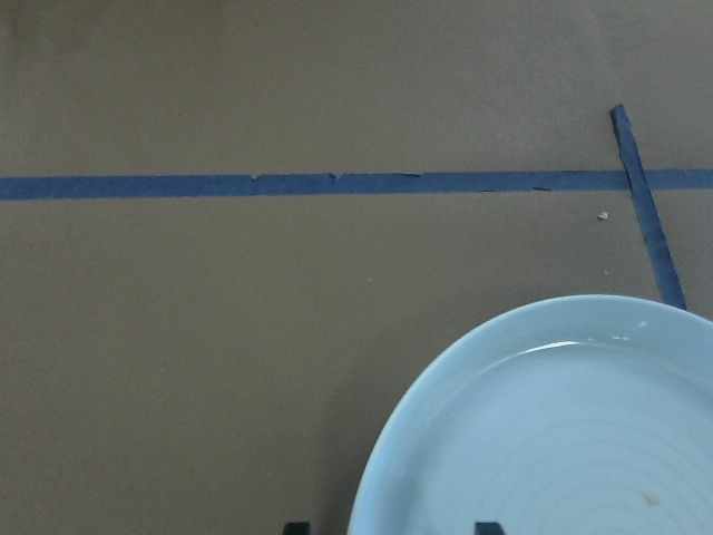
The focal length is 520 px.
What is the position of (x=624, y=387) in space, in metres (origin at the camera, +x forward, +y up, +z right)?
(0.190, -0.043, 0.098)

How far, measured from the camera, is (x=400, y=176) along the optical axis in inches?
8.59

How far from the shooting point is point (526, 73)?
247 mm

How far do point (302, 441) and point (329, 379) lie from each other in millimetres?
23

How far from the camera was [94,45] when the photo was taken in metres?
0.225

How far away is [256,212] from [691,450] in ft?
0.602

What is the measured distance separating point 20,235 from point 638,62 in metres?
0.288

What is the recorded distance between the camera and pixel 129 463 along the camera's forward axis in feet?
0.555

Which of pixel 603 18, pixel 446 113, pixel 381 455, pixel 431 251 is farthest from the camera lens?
pixel 603 18

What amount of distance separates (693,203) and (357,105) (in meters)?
0.156

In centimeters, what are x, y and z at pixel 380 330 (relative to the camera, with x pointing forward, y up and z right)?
(19.4, -2.2, 0.9)

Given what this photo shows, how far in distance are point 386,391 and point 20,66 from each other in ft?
0.663

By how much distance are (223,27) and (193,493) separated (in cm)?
19.6

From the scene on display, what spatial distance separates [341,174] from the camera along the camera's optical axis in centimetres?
21.6

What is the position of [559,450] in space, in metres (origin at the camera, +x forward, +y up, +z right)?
(0.181, -0.063, 0.071)

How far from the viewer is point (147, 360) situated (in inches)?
7.13

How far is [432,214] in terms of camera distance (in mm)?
214

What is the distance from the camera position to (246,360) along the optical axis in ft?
0.606

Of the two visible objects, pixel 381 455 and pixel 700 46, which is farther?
pixel 700 46

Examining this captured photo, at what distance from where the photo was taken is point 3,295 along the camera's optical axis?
0.601 ft

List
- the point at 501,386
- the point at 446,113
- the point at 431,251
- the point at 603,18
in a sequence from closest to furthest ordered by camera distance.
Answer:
1. the point at 501,386
2. the point at 431,251
3. the point at 446,113
4. the point at 603,18

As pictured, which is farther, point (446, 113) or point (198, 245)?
point (446, 113)

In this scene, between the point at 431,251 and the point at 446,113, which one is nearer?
the point at 431,251
